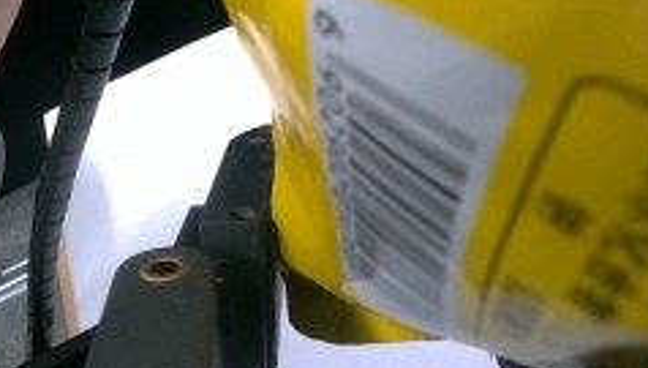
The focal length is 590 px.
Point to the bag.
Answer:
(589, 23)

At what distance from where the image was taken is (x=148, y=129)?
0.339m

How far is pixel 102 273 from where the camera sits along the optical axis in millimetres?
280

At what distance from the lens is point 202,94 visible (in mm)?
347

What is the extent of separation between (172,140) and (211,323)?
27.5cm

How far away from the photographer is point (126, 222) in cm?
29.7

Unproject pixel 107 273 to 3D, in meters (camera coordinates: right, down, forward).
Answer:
(-0.101, 0.042, 0.279)

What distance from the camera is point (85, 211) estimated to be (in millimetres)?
310

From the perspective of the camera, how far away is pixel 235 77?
1.146ft

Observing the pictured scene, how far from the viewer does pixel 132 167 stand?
322mm

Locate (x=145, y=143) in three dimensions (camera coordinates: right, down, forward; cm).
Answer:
(-10.0, -2.3, 33.2)

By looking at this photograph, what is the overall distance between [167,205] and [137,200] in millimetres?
19

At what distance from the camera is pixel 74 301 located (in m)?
0.276
